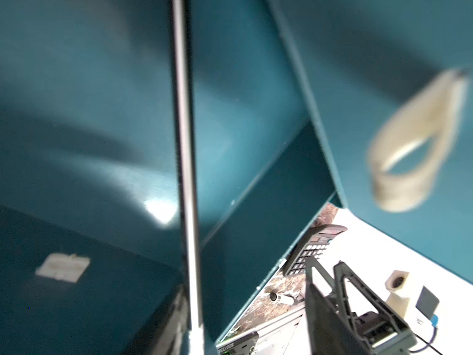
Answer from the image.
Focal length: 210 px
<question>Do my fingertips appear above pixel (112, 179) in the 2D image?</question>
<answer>No.</answer>
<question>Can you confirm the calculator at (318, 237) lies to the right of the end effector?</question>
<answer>Yes.</answer>
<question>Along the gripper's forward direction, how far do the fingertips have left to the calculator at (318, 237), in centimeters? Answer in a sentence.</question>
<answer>To be level with the calculator at (318, 237), the gripper must still advance 27.2 cm.</answer>
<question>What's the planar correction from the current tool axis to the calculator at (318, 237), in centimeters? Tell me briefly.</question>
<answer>Go 15.0 cm to the right and 21.2 cm down.</answer>
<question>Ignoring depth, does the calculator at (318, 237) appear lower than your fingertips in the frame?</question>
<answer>No.</answer>
